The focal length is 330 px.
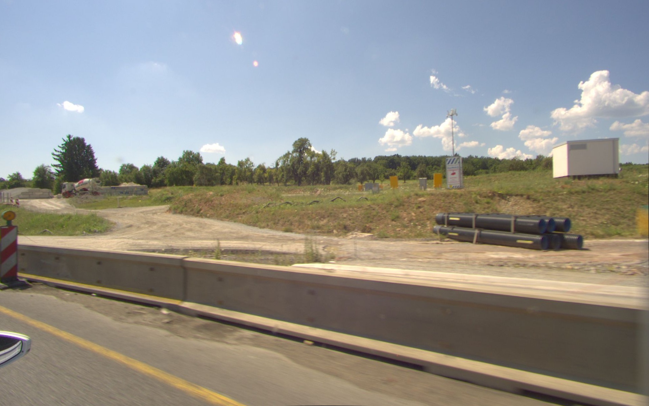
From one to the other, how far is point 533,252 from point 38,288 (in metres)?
17.0

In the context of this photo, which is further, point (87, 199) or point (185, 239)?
point (87, 199)

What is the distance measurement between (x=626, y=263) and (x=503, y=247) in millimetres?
5324

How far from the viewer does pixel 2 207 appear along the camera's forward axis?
129ft

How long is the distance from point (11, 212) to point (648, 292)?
166ft

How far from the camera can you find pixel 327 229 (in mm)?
22881

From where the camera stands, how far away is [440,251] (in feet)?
50.2

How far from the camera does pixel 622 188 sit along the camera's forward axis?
77.7 ft

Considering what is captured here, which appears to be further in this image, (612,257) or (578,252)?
(578,252)

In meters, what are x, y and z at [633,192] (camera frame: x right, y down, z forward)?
(21.56, -1.15, 23.21)

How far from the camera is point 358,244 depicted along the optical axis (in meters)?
17.7

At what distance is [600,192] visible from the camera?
76.4ft

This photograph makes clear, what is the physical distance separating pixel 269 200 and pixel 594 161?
92.3 feet

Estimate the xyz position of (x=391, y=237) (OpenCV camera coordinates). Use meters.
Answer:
(4.22, 1.71, 20.97)

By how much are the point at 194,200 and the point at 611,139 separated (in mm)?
37398

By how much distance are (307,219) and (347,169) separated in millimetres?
56203

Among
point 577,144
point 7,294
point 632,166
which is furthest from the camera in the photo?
point 632,166

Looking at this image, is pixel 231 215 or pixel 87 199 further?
pixel 87 199

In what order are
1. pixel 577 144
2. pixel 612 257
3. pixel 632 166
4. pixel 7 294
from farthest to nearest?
pixel 632 166
pixel 577 144
pixel 612 257
pixel 7 294

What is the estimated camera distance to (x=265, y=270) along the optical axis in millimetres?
8658

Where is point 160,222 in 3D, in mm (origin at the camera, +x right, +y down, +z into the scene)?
(-13415, 1025, 27010)

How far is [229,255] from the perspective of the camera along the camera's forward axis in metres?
14.0

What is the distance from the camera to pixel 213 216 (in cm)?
2999
